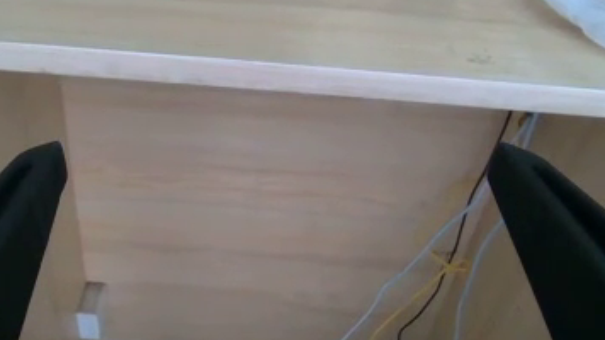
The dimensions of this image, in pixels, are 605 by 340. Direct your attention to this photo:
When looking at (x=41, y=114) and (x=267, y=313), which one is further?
(x=267, y=313)

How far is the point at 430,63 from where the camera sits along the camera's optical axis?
351mm

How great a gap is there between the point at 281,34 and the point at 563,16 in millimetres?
242

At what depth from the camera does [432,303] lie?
1.132 metres

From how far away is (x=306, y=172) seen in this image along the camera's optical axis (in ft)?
3.039

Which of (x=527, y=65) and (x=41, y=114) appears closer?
(x=527, y=65)

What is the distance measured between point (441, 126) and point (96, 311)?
70.4 centimetres

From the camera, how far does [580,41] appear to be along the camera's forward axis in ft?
1.373

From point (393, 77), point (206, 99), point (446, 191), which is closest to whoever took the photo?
point (393, 77)

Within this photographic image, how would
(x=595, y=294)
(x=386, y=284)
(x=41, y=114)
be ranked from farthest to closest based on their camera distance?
(x=386, y=284) > (x=41, y=114) > (x=595, y=294)

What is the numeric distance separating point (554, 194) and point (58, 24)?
1.016 ft

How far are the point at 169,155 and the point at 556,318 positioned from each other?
816 mm

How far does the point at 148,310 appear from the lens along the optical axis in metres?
1.116

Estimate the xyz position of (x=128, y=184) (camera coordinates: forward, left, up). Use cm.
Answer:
(90.9, 29.8, -2.6)

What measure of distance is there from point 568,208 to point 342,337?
113.3 centimetres

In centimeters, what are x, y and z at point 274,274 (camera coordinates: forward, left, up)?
(106.9, 5.9, -20.4)

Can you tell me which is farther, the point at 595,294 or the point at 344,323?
the point at 344,323

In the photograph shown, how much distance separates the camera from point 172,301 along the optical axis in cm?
110.4

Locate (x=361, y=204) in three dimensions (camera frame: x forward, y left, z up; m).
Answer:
(0.978, -0.096, -0.062)

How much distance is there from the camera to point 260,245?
1019 mm

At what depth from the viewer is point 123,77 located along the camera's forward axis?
31.6 cm

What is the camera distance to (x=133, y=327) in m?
1.150

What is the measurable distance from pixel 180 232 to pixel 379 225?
0.357 m
